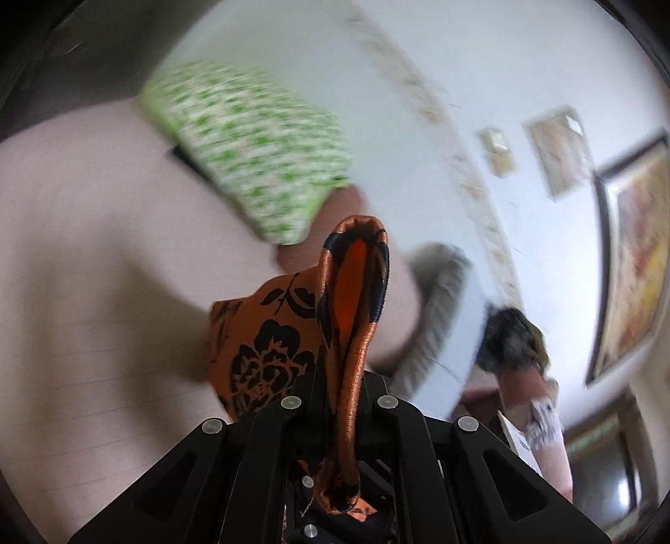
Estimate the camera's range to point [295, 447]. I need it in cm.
9.8cm.
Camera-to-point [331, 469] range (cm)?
9.9cm.
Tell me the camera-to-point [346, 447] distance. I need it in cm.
9.7cm.
